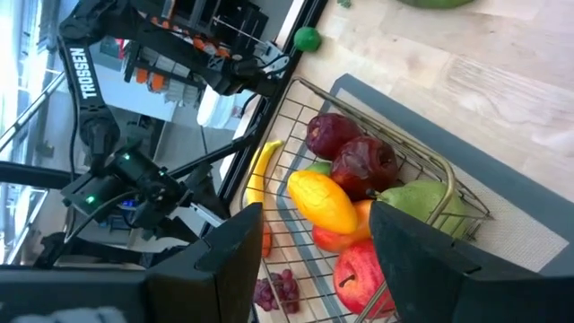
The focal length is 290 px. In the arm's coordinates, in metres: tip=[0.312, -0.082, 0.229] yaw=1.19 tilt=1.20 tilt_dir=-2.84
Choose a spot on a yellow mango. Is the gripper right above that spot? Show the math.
Yellow mango: pixel (324, 202)
Where the gripper would land: (563, 258)
Offset right in the image ≈ -0.153 m
Offset up in the image ≈ 0.068 m
Image right, in the arm's axes = (cos(yaw), sin(yaw)) = (cos(1.19), sin(1.19)) = (0.372, 0.928)
Image up, in the arm's axes = (-sin(yaw), cos(yaw)) = (-0.928, 0.372)
Move = offset right · image right + offset up · image up = -0.153 · (0.372, 0.928) + 0.068 · (-0.928, 0.372) = (-0.120, -0.117) m
New position = tip + move = (0.312, -0.082) + (-0.120, -0.117) = (0.192, -0.199) m
Distance to move = √((-0.120)² + (-0.117)²) = 0.168 m
Lined up (within 0.02 m)? 0.168 ≥ 0.02, so no
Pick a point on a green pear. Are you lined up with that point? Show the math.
Green pear: pixel (417, 199)
Where the gripper would land: (563, 258)
Offset right in the image ≈ -0.064 m
Offset up in the image ≈ 0.053 m
Image right, in the arm's axes = (cos(yaw), sin(yaw)) = (cos(1.19), sin(1.19)) = (0.372, 0.928)
Image up, in the arm's axes = (-sin(yaw), cos(yaw)) = (-0.928, 0.372)
Move = offset right · image right + offset up · image up = -0.064 · (0.372, 0.928) + 0.053 · (-0.928, 0.372) = (-0.073, -0.040) m
New position = tip + move = (0.312, -0.082) + (-0.073, -0.040) = (0.239, -0.122) m
Distance to move = √((-0.073)² + (-0.040)²) = 0.083 m
Lined up (within 0.02 m)? 0.083 ≥ 0.02, so no
